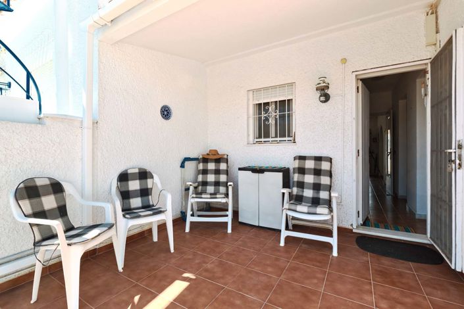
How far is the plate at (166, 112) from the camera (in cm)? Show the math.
Endpoints: (166, 104), (166, 120)
Physical size ≈ 23.2 cm
Size in pixels = 120 − 104 = 16 px
Focal length ≈ 190 px
Depth = focal length × physical size ÷ size in pixels = 190 × 23.2 ÷ 16 = 275.5 cm
